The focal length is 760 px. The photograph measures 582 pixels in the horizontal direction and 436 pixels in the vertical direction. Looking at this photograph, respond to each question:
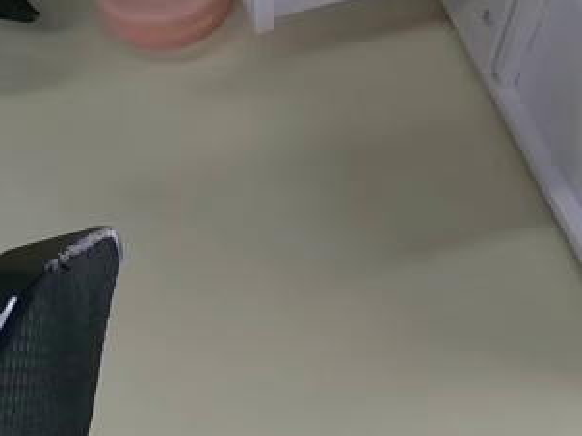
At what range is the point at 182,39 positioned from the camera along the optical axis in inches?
11.57

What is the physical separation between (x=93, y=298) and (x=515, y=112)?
0.690 feet

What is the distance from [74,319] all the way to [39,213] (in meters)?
0.19

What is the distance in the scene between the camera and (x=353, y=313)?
9.74 inches

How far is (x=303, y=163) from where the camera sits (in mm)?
273

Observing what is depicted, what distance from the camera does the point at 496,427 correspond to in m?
0.23

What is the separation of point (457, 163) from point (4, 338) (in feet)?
0.74

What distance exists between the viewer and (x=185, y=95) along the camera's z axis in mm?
285

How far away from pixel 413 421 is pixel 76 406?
0.16 meters

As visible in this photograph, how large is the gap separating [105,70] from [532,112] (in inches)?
6.29

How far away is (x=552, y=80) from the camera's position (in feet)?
0.80

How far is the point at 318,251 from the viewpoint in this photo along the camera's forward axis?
25.7cm

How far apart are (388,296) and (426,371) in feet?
0.09

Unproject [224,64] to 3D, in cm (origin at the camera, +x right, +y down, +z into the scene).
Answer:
(-2.6, -6.0, 29.2)

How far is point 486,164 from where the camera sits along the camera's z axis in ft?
0.90

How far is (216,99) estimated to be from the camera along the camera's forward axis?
0.28 m

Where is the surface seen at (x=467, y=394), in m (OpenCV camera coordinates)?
(0.055, 0.054, 0.237)

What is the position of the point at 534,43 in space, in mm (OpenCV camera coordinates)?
(81, -58, 249)
